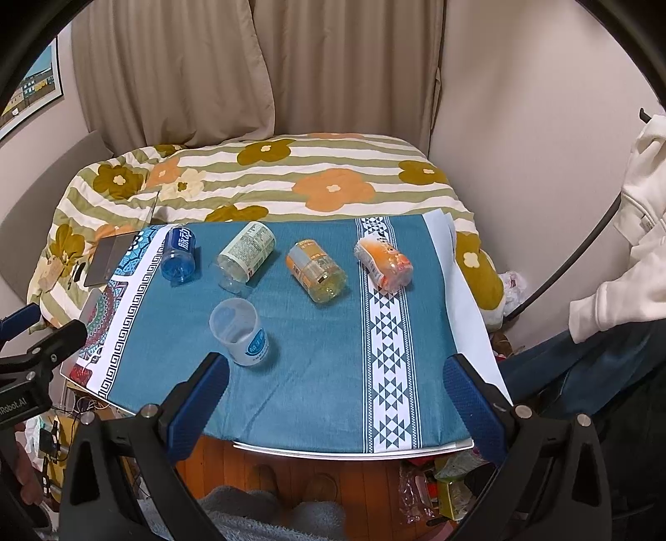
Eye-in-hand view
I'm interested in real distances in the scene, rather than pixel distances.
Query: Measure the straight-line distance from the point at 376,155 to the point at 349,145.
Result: Close to 5.7 inches.
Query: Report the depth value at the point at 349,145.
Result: 42.8 inches, roughly.
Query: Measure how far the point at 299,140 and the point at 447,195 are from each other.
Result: Roughly 29.6 inches.
